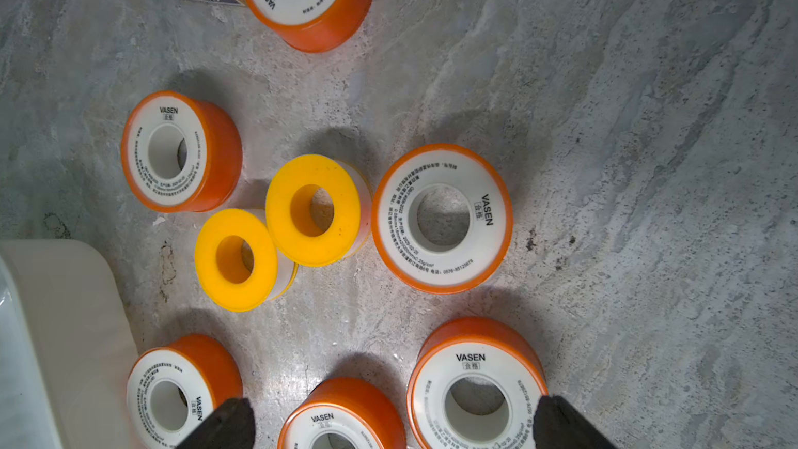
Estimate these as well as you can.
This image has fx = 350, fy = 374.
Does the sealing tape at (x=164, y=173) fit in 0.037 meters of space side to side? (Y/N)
N
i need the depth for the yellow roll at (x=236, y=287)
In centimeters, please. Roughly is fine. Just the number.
20
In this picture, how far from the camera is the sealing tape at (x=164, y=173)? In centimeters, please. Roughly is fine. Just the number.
22
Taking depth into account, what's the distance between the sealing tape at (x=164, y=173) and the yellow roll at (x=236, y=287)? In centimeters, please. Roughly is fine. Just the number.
8
